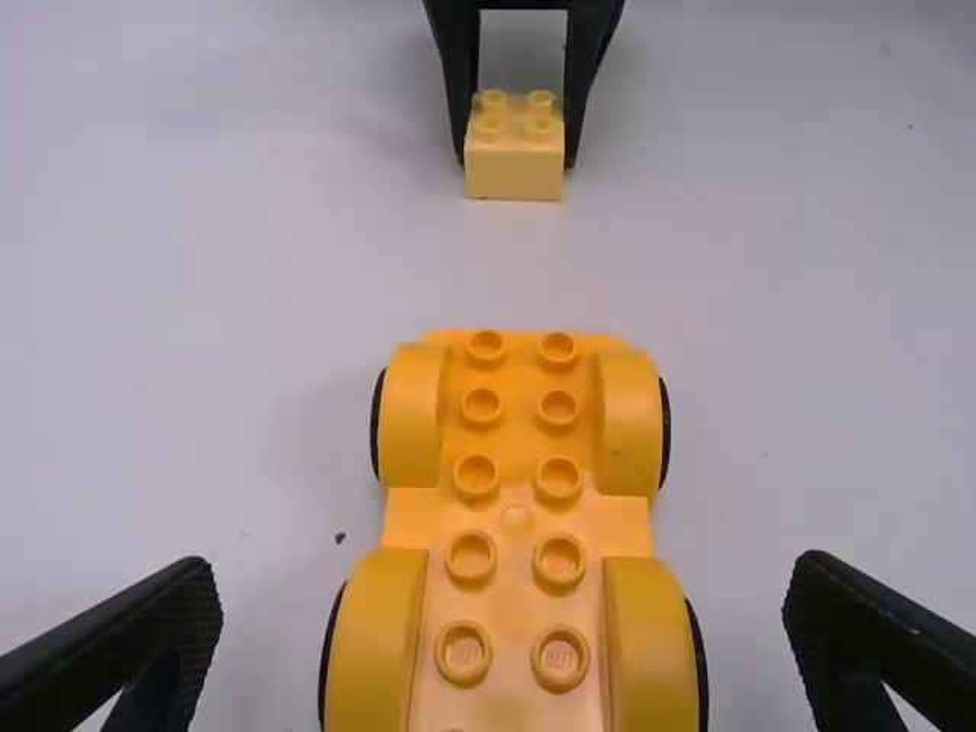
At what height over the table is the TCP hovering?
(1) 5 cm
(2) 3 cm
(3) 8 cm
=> 2
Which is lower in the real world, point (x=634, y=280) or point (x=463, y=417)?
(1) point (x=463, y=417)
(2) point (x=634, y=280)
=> 2
